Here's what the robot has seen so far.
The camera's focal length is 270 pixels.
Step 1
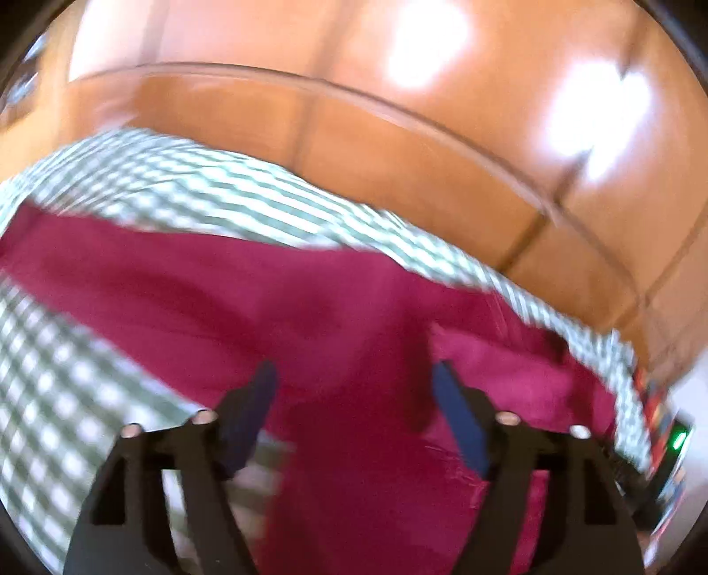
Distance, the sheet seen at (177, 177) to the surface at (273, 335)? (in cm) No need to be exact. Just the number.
26

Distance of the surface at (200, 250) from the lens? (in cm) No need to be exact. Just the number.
20

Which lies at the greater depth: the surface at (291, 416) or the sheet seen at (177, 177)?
sheet seen at (177, 177)

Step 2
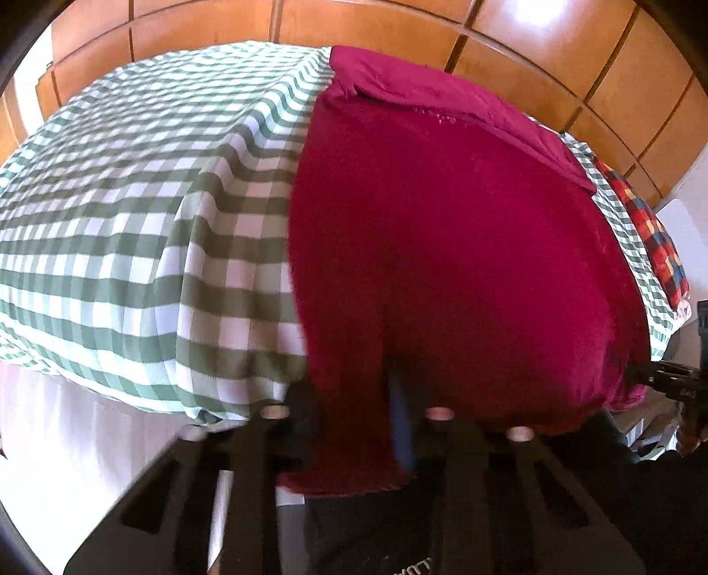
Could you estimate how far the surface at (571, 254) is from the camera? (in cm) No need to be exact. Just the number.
16

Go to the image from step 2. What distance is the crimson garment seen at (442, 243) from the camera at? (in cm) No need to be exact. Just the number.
14

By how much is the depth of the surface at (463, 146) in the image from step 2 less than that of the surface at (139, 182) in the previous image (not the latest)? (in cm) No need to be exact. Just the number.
3

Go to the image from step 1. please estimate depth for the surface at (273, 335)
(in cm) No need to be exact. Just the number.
17

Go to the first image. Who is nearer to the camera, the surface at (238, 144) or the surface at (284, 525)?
surface at (284, 525)

